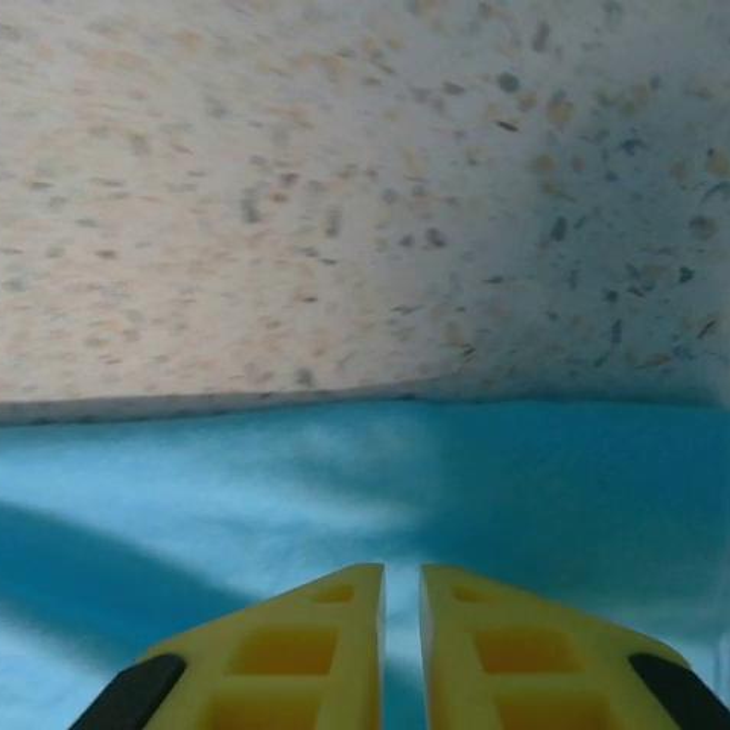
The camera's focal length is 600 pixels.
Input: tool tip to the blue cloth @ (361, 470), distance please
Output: 2.2 cm
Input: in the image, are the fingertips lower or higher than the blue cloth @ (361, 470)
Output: lower
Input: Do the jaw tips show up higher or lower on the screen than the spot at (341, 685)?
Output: higher
